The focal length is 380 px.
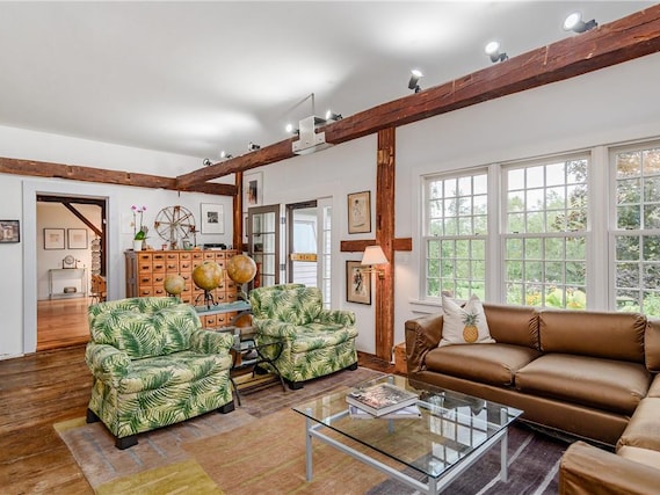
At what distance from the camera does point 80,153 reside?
18.0 ft

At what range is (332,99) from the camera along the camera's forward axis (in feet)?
13.2

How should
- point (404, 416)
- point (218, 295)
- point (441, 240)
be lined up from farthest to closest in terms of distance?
point (218, 295) > point (441, 240) > point (404, 416)

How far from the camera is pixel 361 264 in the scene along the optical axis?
4779mm

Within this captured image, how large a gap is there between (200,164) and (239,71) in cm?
372

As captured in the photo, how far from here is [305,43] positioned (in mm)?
2933

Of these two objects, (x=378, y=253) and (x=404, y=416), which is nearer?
(x=404, y=416)

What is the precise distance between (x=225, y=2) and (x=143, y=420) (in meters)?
2.84

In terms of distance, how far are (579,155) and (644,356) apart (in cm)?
167

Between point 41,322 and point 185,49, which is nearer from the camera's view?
point 185,49

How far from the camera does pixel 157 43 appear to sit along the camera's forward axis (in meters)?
2.92

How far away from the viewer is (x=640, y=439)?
1746mm

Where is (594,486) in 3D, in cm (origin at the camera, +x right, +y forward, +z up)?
(81, 118, -73)

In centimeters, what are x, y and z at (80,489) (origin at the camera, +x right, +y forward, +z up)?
(-140, 212, -136)

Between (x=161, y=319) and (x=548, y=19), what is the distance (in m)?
3.72

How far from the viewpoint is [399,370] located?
3.94 meters

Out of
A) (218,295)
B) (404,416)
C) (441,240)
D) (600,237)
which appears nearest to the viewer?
(404,416)

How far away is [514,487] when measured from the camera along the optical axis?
2107 mm

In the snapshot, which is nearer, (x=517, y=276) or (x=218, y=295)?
(x=517, y=276)

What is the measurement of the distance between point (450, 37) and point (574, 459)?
2760mm

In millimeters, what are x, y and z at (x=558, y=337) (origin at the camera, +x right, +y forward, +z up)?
(1788, 3028, -708)

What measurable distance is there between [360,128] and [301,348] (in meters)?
2.18

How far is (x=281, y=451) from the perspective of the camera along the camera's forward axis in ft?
8.24
